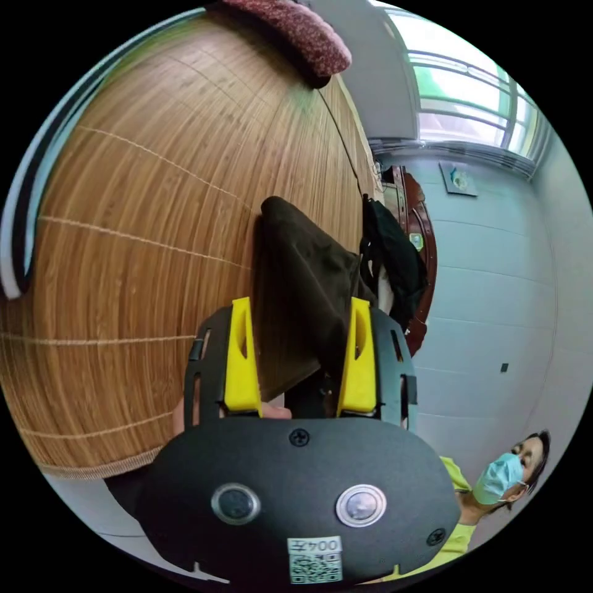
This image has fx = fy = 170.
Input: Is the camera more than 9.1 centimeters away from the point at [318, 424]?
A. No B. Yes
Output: A. No
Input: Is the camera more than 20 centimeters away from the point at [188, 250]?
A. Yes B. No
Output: B. No
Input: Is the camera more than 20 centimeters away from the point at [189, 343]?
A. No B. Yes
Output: A. No
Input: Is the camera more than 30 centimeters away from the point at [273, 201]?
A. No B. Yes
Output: A. No
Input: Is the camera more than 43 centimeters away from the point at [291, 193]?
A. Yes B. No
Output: B. No
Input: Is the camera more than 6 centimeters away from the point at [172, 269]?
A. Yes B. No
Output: A. Yes
